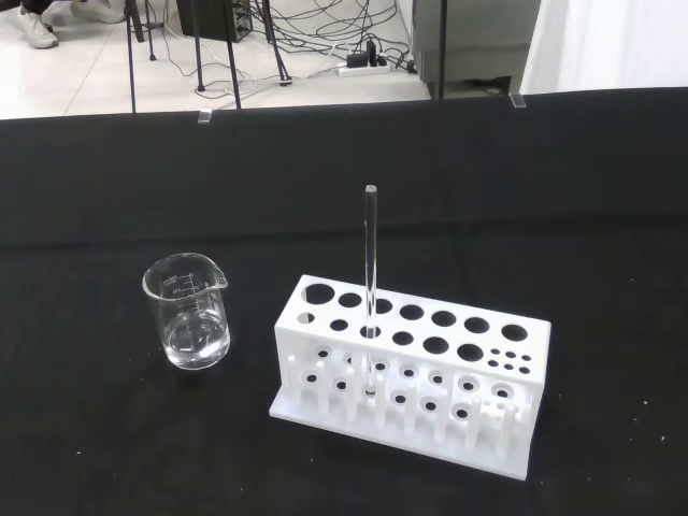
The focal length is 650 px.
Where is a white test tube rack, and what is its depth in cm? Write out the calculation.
Pixel: (459, 370)
Edge pixels: (277, 349), (540, 401)
Apparent span = sqrt((540 - 277)**2 + (401 - 349)**2) = 268 px
True span ~ 22.7 cm
Distance = focal length * true span / apparent span = 650 * 22.7 / 268 = 55.1 cm
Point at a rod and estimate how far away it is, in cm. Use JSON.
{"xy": [371, 190], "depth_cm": 43.9}
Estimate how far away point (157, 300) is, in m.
0.585
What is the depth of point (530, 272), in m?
0.743
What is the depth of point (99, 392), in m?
0.631
